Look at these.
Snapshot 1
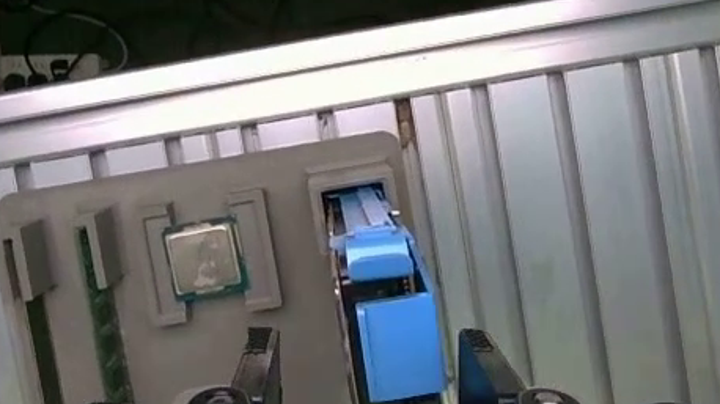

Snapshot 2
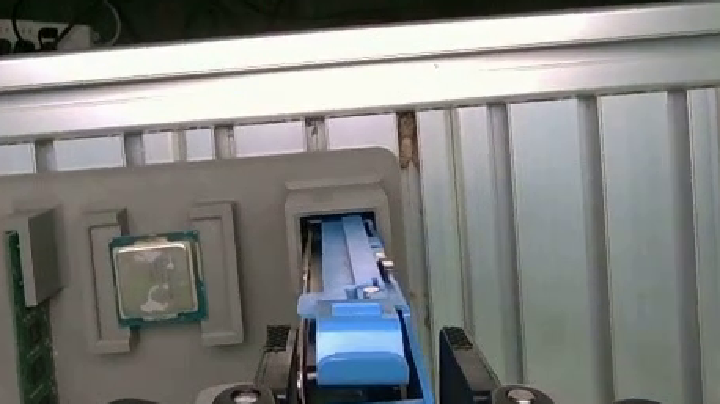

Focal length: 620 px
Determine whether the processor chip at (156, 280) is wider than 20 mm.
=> yes
